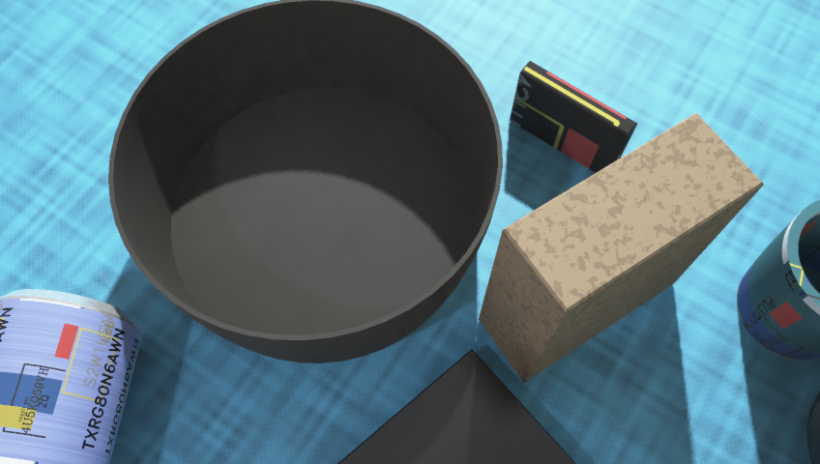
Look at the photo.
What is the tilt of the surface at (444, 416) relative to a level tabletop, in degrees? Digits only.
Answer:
0
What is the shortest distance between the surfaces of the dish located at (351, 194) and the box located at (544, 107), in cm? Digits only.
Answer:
2.6
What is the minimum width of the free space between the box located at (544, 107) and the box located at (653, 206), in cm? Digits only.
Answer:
2.4
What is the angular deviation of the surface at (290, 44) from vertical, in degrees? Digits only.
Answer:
7
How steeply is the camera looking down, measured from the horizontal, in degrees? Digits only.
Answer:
66
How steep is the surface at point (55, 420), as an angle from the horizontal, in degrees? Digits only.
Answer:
37
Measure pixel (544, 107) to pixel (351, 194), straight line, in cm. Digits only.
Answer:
9.2
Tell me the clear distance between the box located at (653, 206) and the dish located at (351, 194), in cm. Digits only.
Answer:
0.9
